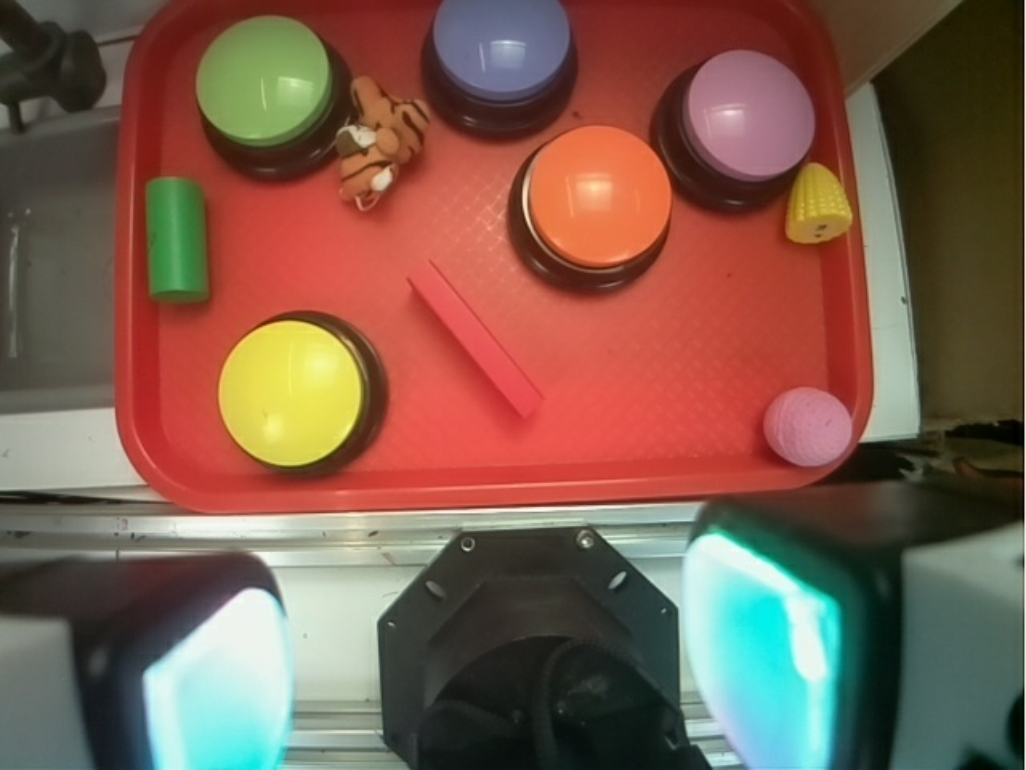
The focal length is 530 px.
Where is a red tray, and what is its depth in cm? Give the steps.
Position in the image: (658, 376)
Edges: (117, 256), (863, 256)
Apparent size = 863 − 117 = 746 px
Physical size ≈ 40.8 cm
Distance from the camera = focal length × physical size / apparent size = 530 × 40.8 / 746 = 29.0 cm
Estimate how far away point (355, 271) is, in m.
0.290
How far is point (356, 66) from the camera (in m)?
0.292
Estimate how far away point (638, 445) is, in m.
0.289
